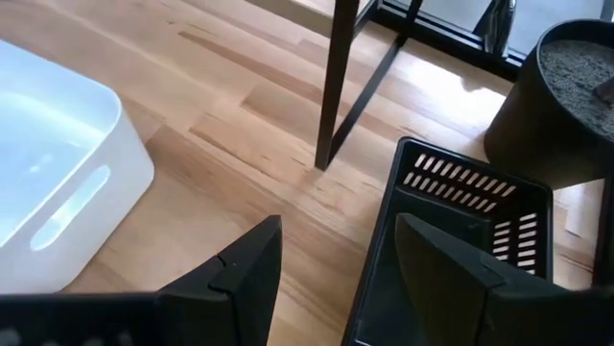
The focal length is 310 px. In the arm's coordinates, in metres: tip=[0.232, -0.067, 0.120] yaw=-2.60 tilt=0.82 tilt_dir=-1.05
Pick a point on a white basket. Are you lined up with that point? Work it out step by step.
White basket: at (78, 166)
Where the gripper would land if it went straight down: (326, 282)
Error right in the picture ≈ -0.143 m
Error up in the picture ≈ 0.049 m
Picture right, in the arm's axes = (cos(yaw), sin(yaw)) = (cos(-2.60), sin(-2.60)) = (-0.857, -0.516)
Picture up, in the arm's axes = (-sin(yaw), cos(yaw)) = (0.516, -0.857)
Move = error right · picture right + error up · picture up = -0.143 · (-0.857, -0.516) + 0.049 · (0.516, -0.857) = (0.148, 0.032) m
Target = tip + move = (0.232, -0.067) + (0.148, 0.032) = (0.380, -0.035) m
Distance to move = √(0.148² + 0.032²) = 0.151 m
Lined up (within 0.02 m)? 0.151 ≥ 0.02, so no
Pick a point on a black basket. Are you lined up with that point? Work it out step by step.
Black basket: at (483, 205)
Where the gripper would land if it went straight down: (326, 282)
Error right in the picture ≈ 0.130 m
Error up in the picture ≈ 0.062 m
Picture right, in the arm's axes = (cos(yaw), sin(yaw)) = (cos(-2.60), sin(-2.60)) = (-0.857, -0.516)
Picture up, in the arm's axes = (-sin(yaw), cos(yaw)) = (0.516, -0.857)
Move = error right · picture right + error up · picture up = 0.130 · (-0.857, -0.516) + 0.062 · (0.516, -0.857) = (-0.079, -0.120) m
Target = tip + move = (0.232, -0.067) + (-0.079, -0.120) = (0.153, -0.187) m
Distance to move = √((-0.079)² + (-0.120)²) = 0.144 m
Lined up (within 0.02 m)? 0.144 ≥ 0.02, so no
